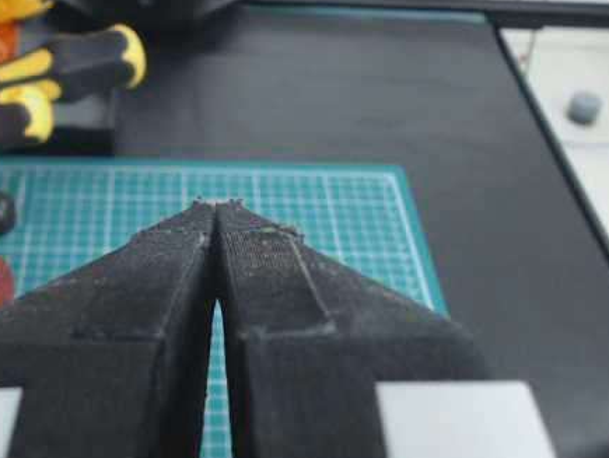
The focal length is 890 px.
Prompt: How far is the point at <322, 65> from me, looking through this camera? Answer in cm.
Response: 72.4 centimetres

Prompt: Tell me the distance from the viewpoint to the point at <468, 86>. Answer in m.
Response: 0.729 metres

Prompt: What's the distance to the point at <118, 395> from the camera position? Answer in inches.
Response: 2.8 inches

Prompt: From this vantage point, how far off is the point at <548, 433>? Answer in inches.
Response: 19.5 inches

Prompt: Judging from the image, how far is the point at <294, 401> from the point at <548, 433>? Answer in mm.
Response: 453 millimetres

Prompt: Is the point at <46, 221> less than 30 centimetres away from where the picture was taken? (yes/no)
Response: no

